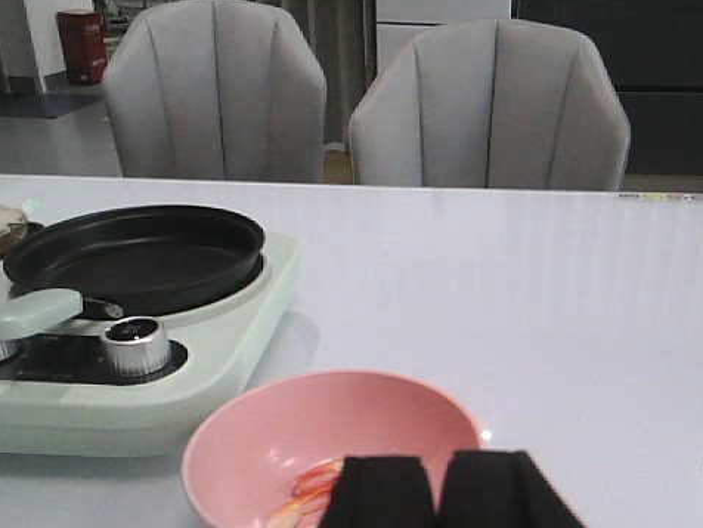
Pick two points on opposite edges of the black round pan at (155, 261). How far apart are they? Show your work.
Actual size: about 16.0 cm
Opposite edges: (5, 261), (259, 261)
Size in pixels = 259 - 5 = 254 px
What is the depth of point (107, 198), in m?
0.850
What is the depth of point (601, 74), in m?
1.237
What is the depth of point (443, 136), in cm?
132.7
